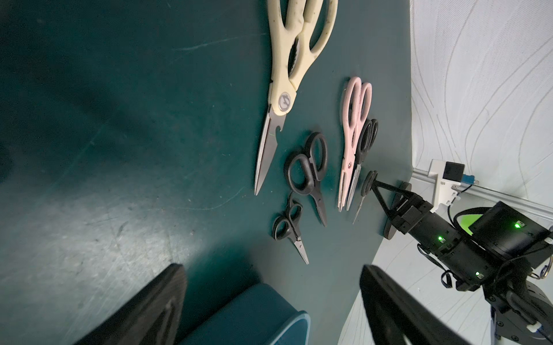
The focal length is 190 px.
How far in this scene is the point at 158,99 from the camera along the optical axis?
0.114 m

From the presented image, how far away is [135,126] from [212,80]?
5.4 cm

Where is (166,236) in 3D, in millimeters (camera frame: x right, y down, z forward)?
(-79, 47, 142)

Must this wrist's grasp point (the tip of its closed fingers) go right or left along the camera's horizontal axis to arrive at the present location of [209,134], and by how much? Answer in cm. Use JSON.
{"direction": "left", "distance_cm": 4.7}

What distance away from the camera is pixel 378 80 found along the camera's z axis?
0.314 meters

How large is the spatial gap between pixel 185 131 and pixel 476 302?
923mm

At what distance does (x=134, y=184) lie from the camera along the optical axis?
0.387ft

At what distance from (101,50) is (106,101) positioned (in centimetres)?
2.2

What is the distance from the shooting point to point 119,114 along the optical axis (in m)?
0.104

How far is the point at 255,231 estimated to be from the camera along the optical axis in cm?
20.9

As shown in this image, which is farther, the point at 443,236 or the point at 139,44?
the point at 443,236

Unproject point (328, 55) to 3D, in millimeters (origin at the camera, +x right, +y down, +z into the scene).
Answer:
(58, -113, 207)

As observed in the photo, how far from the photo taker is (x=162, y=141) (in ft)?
0.399

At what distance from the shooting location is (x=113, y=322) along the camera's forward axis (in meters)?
0.065

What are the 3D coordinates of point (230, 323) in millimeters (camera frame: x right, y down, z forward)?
(-42, 139, 185)

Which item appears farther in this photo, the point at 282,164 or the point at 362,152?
the point at 362,152

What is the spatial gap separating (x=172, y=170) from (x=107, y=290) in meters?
0.083

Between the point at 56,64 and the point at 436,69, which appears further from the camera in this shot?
the point at 436,69

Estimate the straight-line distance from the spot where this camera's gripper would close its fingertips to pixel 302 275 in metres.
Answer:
0.266

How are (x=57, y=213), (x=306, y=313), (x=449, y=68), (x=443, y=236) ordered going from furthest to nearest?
(x=449, y=68) → (x=443, y=236) → (x=306, y=313) → (x=57, y=213)

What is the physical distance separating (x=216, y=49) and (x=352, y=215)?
395 millimetres

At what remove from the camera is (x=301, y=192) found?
23.7cm

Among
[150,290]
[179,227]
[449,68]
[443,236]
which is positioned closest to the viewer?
[150,290]

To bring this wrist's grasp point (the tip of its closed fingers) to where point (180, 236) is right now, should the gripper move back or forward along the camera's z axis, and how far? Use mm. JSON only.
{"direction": "forward", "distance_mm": 55}

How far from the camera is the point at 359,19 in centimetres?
22.7

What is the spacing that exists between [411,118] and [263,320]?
61.2 centimetres

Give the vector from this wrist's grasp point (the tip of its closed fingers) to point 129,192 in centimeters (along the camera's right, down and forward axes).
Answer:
(-8.8, -3.7, 2.2)
